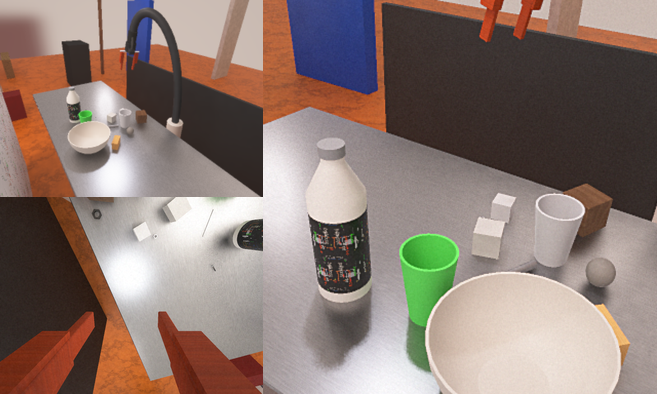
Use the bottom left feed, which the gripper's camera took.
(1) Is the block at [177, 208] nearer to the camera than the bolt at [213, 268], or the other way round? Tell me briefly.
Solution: Closer: the block
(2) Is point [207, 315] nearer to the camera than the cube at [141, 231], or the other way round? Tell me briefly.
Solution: Closer: the cube at [141, 231]
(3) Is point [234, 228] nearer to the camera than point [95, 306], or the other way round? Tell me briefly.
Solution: Closer: point [234, 228]
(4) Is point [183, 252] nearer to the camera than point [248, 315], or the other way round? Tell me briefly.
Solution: Closer: point [183, 252]
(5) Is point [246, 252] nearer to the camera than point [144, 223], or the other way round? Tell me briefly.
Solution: Closer: point [144, 223]
